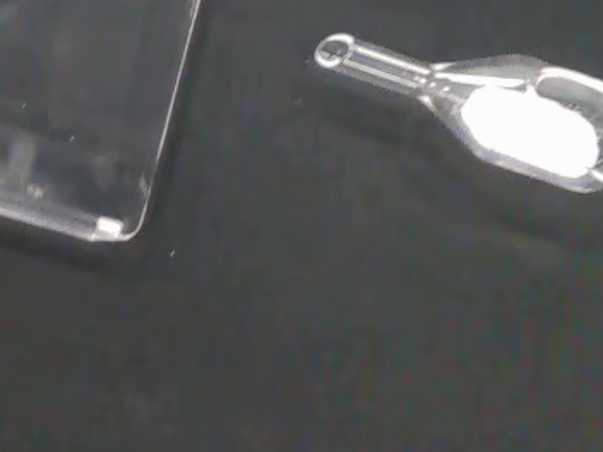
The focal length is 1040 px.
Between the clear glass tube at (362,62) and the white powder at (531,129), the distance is 5.9 centimeters.
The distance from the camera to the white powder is 34.0 centimeters.
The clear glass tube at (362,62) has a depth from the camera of 33.9 centimeters.
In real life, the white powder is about 4.6 centimeters long.
